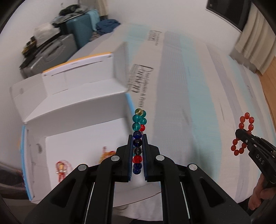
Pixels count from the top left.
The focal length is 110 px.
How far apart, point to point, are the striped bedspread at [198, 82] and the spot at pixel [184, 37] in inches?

24.9

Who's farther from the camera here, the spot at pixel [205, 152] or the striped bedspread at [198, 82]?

striped bedspread at [198, 82]

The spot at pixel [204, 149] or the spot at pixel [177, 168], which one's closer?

spot at pixel [177, 168]

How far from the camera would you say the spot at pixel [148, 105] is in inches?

14.9

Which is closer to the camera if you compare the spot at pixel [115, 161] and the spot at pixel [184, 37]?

spot at pixel [115, 161]

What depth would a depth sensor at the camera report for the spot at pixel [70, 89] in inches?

15.2

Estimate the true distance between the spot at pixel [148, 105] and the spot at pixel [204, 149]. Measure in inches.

10.2

